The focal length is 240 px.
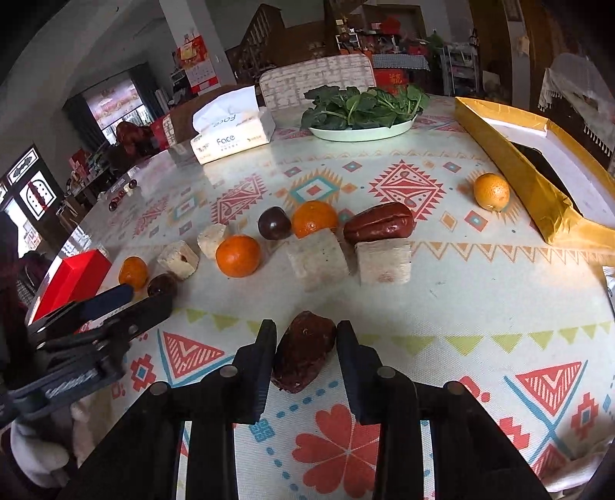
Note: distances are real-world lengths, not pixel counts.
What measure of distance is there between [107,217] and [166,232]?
38.0 centimetres

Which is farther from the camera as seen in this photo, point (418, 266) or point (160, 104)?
point (160, 104)

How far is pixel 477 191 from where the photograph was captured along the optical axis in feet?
0.490

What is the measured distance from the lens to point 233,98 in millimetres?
321

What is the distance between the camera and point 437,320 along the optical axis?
11.8 cm

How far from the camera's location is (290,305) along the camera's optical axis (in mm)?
152

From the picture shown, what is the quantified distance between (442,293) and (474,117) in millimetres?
273

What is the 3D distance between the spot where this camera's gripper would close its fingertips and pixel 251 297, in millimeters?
53

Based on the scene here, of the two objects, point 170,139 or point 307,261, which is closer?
point 307,261

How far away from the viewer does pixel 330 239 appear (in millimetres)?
132

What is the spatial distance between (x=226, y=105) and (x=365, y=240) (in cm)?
36.6

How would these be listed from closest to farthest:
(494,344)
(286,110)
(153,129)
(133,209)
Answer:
1. (494,344)
2. (133,209)
3. (286,110)
4. (153,129)

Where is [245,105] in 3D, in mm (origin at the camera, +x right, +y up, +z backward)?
(-99, 274, -329)

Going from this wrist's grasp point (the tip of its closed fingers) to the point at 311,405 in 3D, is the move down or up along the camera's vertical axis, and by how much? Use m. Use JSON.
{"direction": "down", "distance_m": 0.037}

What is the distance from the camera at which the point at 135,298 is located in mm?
201

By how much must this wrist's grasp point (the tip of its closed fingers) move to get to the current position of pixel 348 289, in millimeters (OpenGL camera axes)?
(27, 21, -19)

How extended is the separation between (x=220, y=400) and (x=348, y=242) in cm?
12.5

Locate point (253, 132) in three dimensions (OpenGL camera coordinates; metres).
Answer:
(-0.081, 0.217, -0.337)

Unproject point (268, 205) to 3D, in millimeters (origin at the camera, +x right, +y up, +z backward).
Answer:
(-36, 61, -233)

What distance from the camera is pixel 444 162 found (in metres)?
0.213

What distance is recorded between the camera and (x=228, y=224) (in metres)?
0.231

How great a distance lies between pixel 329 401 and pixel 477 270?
0.125 meters

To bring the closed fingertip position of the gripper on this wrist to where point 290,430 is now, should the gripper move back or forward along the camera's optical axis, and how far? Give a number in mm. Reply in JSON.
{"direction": "back", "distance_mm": 28}

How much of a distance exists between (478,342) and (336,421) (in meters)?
0.089

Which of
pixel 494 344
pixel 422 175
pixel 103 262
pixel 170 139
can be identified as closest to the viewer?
pixel 494 344

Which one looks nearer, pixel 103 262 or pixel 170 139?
pixel 103 262

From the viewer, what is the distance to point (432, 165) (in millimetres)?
213
